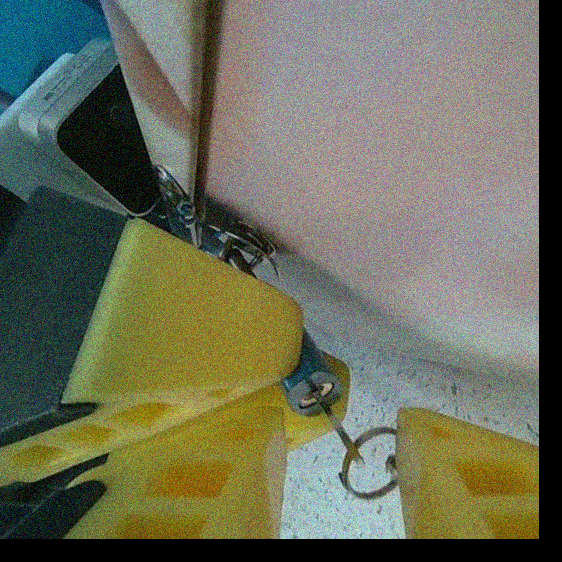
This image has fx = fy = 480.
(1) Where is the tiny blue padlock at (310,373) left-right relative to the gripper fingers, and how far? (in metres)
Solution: left: 0.006 metres
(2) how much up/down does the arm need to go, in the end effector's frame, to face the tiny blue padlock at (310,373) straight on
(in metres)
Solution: up: 0.011 metres
